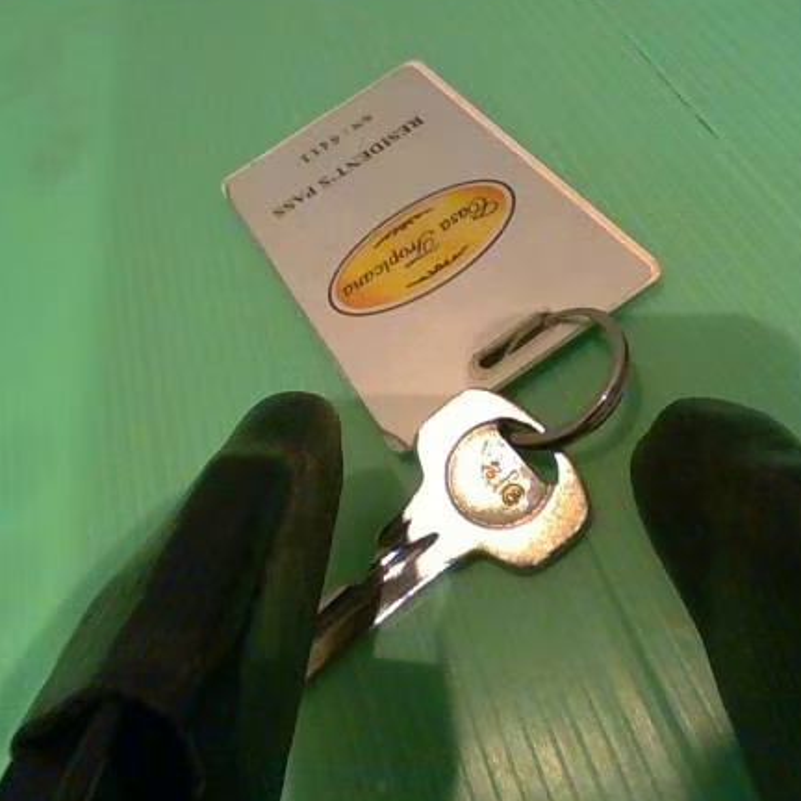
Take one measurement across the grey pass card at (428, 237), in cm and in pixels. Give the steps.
Physical size ≈ 5.3 cm
Endpoints: (308, 319), (540, 163)
Size in the image = sqrt((540 - 308)^2 + (319 - 163)^2) = 280 px
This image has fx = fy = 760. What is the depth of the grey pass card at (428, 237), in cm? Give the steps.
Depth = focal length * physical size / size in the image = 760 * 5.3 / 280 = 14.4 cm
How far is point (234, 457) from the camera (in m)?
0.080
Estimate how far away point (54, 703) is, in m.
0.060
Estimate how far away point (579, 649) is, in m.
0.101
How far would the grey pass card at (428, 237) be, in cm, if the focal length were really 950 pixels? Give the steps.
Depth = focal length * physical size / size in the image = 950 * 5.3 / 280 = 18.0 cm
